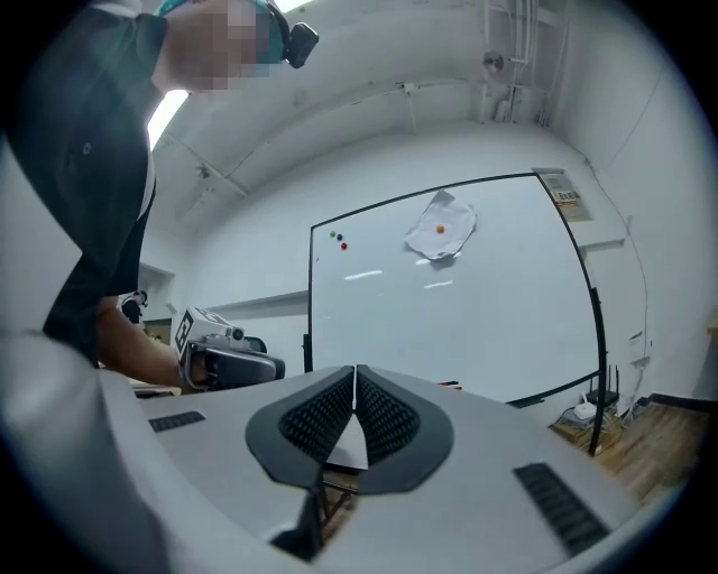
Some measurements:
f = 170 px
paper (x, y) ... (432, 242)
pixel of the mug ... mug not visible
